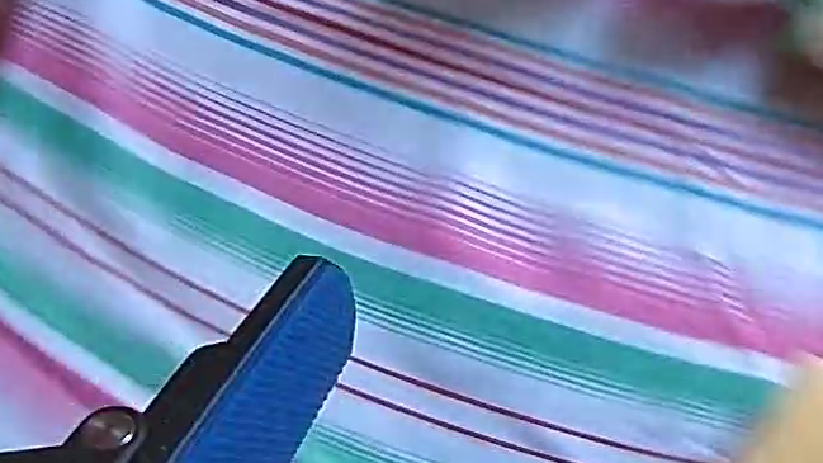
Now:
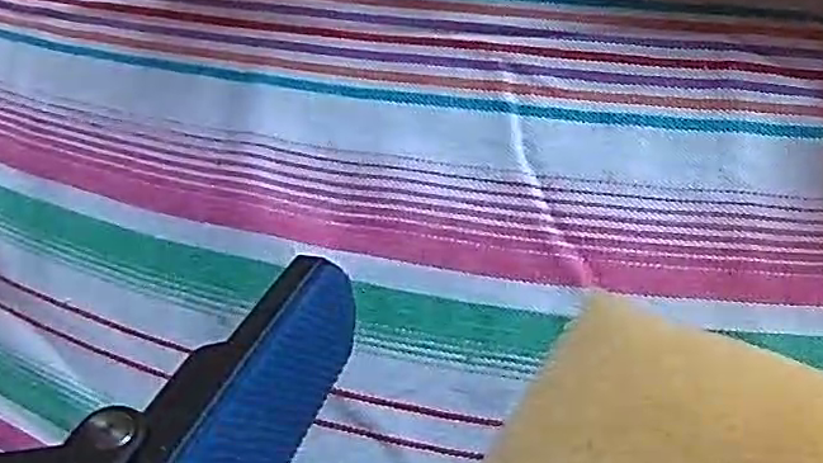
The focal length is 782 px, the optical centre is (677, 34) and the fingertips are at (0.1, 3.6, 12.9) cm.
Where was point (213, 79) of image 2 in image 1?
[411, 110]
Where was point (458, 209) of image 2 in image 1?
[648, 272]
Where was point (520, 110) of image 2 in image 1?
[707, 196]
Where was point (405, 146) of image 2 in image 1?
[603, 209]
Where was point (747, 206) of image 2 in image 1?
out of view
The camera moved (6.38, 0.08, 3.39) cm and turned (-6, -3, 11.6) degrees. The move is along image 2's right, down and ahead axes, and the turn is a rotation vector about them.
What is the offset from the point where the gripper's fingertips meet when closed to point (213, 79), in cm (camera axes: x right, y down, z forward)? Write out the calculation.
Match in image 1: (411, 110)
Lens distortion: too large to triangulate
Depth by eye: about 18.3 cm
Right of the camera: about -12.5 cm
Down from the camera: about 1.2 cm
From the fingertips = (right, down, depth) - fingertips = (-12.5, 1.2, 18.3) - (0.1, 3.6, 12.9) = (-12.6, -2.4, 5.4) cm
Between the fingers? no
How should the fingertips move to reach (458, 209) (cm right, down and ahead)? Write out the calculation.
Match in image 1: (648, 272)
Lens distortion: small
Corrected for the turn = (648, 272) rotated by (6, 3, -11.6) degrees = (728, 183)
Shift in x = 728 - 458 = 270 px
Pixels from centre = 728 - 677 = 51 px
Depth = (focal length * move right - pixels from centre * move ahead) / shift = (782 * 6.38 - 51 * 3.39) / 270 = (4989.16 - 172.89) / 270 = 4816.27 / 270 = 17.8 cm
Right of the camera: about -5.3 cm
Down from the camera: about 4.2 cm
From the fingertips = (right, down, depth) - fingertips = (-5.3, 4.2, 17.8) - (0.1, 3.6, 12.9) = (-5.4, 0.6, 4.9) cm
Between the fingers? no
